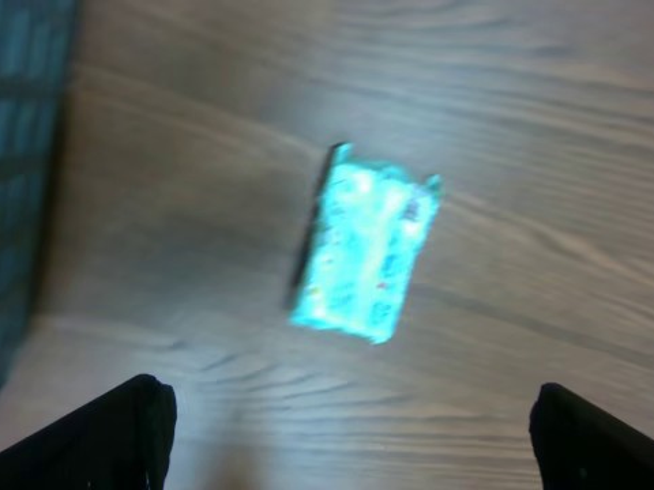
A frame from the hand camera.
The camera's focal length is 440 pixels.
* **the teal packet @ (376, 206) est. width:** 7.0cm
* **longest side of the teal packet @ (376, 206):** 11.7cm
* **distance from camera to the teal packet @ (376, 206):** 29.0cm
